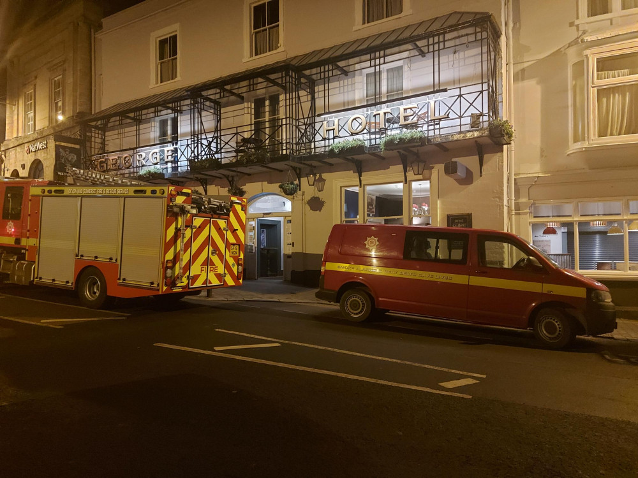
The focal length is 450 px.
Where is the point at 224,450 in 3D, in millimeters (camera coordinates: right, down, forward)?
(-740, 1656, 3547)

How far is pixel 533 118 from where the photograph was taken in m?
13.3

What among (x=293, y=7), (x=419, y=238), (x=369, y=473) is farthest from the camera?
(x=293, y=7)

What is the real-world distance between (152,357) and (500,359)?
16.5 feet

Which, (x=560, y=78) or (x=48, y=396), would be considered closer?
(x=48, y=396)

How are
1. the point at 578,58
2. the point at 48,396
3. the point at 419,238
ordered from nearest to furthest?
the point at 48,396
the point at 419,238
the point at 578,58

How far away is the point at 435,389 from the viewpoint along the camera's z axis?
5172mm

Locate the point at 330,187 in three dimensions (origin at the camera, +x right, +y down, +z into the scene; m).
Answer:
(0.39, -1.78, 15.71)

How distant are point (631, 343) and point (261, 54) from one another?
15.1m

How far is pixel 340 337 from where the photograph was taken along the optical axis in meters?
7.91

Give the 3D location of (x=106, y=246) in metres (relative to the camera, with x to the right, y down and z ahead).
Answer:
(-4.65, 0.17, 9.92)

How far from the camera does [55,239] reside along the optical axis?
35.4 feet

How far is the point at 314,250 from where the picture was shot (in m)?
16.0

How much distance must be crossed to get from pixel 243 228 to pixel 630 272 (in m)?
10.5

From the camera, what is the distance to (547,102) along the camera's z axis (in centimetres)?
1312

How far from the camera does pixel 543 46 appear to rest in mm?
13133

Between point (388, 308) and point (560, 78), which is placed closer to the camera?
point (388, 308)

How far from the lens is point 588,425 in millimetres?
4223

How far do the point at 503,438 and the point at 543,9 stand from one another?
44.1ft

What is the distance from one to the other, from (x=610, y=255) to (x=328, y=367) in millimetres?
10510

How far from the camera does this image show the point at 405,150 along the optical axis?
44.2 feet

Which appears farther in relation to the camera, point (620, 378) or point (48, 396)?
point (620, 378)

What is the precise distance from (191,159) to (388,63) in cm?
808
